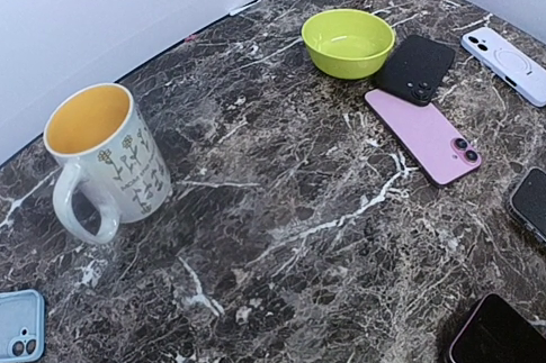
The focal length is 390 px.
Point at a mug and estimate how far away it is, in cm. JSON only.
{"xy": [96, 159], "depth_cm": 29.9}
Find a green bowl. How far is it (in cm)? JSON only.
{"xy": [349, 42], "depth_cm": 45.4}
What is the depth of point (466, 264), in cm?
29.5
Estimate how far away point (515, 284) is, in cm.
27.2
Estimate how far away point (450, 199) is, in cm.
33.1
